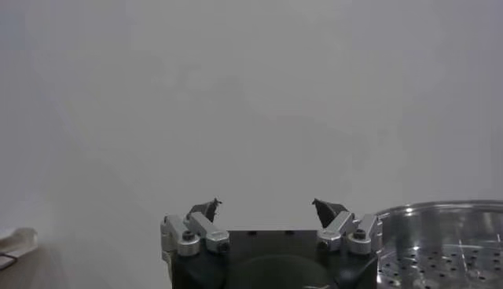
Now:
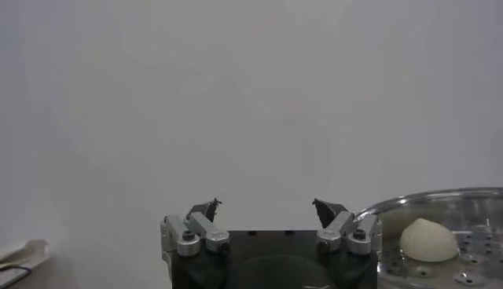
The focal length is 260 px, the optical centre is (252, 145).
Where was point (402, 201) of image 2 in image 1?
[409, 210]
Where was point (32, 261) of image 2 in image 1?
[19, 249]
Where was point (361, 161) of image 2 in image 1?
[365, 166]
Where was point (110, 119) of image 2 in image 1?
[109, 108]
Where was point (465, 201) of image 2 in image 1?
[476, 214]
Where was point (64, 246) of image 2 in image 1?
[53, 237]
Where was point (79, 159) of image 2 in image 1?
[75, 147]
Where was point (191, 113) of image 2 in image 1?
[193, 106]
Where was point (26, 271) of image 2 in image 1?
[12, 259]
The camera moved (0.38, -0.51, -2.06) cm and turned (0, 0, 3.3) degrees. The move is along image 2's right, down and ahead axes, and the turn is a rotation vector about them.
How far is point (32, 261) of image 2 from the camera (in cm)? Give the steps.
Same point in image 1: (19, 249)
Lens distortion: small
Corrected for the turn = (19, 249) rotated by (0, 0, -3.3) degrees = (25, 262)
Shift in x = 25 - 32 = -7 px, too small to triangulate
Depth ~ 56.7 cm
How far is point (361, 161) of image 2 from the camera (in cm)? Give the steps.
Same point in image 1: (365, 166)
Lens distortion: small
Corrected for the turn = (365, 166) rotated by (0, 0, -3.3) degrees = (366, 159)
Shift in x = 366 - 361 = 5 px, too small to triangulate
Depth ~ 64.5 cm
